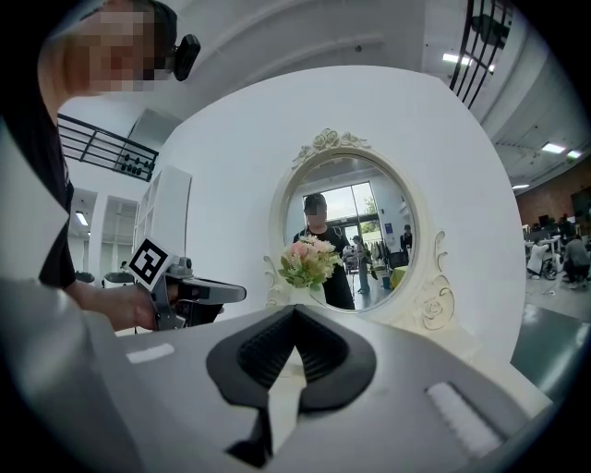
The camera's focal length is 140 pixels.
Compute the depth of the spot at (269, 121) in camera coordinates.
25.4 inches
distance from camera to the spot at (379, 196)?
17.0 inches
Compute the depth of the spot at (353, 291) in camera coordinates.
17.2 inches
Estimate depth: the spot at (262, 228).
23.1 inches
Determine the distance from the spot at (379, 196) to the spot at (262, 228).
18.6 inches
